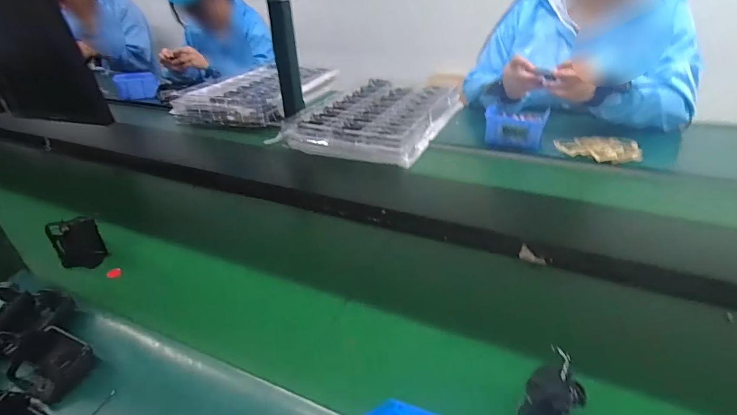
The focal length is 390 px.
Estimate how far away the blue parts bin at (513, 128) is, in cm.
85.8
